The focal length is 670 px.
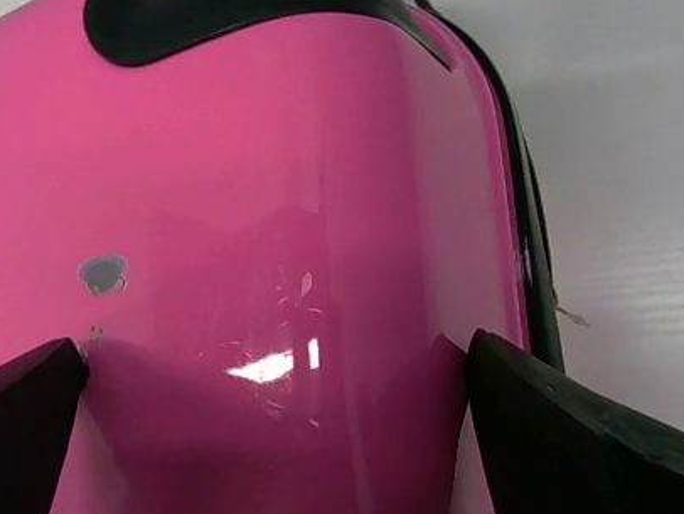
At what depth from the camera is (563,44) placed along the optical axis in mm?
342

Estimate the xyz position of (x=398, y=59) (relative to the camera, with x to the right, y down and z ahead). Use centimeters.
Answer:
(1.2, -4.2, 14.5)

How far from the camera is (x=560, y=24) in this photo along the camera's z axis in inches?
13.52

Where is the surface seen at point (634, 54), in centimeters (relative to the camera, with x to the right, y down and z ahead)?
(14.0, -9.7, 32.9)

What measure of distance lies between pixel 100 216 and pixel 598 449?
0.115 metres

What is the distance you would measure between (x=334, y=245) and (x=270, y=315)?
19mm

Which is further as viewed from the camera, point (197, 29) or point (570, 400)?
point (197, 29)

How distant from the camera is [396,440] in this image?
12.5 centimetres

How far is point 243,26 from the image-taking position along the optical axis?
14.7cm

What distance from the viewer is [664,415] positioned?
0.308 metres

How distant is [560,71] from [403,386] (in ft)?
0.860

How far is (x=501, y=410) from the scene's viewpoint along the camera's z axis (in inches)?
4.93

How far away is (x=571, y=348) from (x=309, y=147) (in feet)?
0.759

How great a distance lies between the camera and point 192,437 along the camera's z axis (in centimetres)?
13.3

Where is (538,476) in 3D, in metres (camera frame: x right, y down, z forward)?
(0.031, 0.035, 0.107)

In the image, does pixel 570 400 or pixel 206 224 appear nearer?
pixel 570 400

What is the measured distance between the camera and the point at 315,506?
12.3 cm

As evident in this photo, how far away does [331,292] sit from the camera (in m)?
0.129

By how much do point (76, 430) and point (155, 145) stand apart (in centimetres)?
6.7

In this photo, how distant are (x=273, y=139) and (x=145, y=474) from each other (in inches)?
2.95

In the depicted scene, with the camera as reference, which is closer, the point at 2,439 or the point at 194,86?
the point at 2,439
